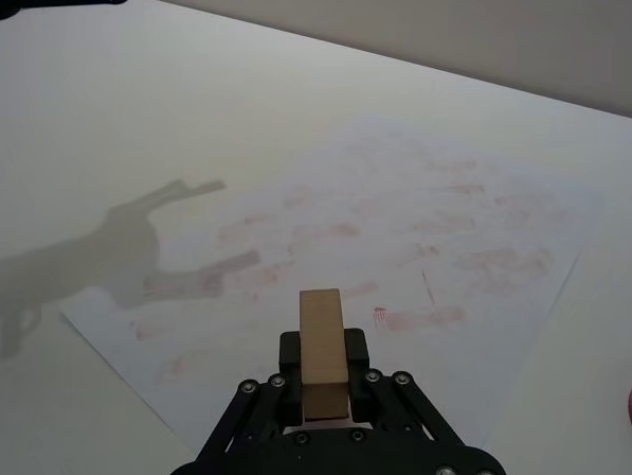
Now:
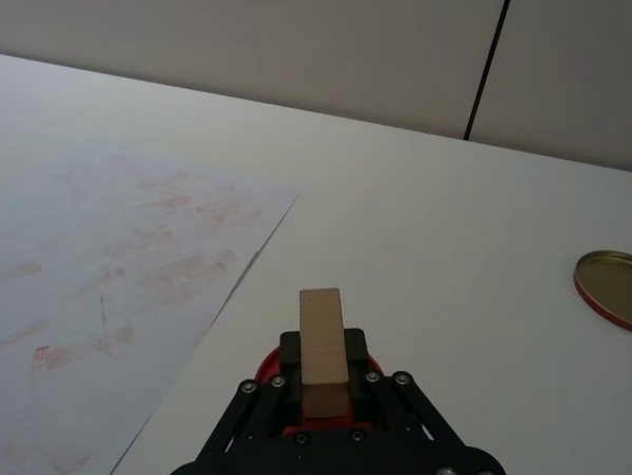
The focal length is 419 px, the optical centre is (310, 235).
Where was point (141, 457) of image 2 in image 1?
[509, 443]
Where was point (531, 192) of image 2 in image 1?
out of view
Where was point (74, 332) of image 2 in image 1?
[405, 300]
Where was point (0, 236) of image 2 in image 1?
[313, 197]
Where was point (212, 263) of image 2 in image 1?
[527, 259]
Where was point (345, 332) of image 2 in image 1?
on the gripper
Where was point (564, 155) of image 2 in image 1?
out of view
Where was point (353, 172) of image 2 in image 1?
out of view
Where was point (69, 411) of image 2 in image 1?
[422, 377]
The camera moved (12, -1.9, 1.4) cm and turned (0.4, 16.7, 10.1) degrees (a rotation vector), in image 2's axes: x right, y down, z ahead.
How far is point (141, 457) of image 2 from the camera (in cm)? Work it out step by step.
Match in image 1: (509, 443)
Lens distortion: small
With the camera's turn undone = (509, 443) rotated by (-0.4, -16.7, -10.1) degrees = (404, 402)
Disparity in x = 404 - 141 = 263 px
Pixels from centre = 404 - 310 = 94 px
Depth = (focal length * move right - pixels from centre * move ahead) / disparity = (419 * 12 - 94 * 1.4) / 263 = (5028 - 131.6) / 263 = 4896.4 / 263 = 18.6 cm
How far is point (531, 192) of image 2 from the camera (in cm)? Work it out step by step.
Match in image 1: out of view, so can't triangulate
Depth ~ 33.3 cm
